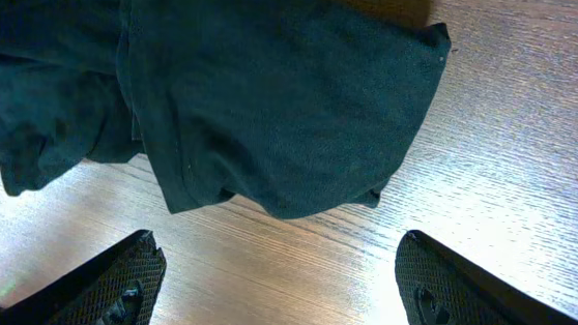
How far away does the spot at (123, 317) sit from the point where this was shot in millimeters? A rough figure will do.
80 millimetres

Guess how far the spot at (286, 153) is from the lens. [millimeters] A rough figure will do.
183 millimetres

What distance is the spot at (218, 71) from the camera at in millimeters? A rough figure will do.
179 millimetres

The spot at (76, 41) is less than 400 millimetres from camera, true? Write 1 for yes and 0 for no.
1

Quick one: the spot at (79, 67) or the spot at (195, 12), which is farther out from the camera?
the spot at (79, 67)

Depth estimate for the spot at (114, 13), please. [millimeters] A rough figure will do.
192 millimetres

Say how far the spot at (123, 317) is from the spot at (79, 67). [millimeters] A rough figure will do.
186 millimetres

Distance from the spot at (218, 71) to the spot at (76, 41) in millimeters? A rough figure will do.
97 millimetres

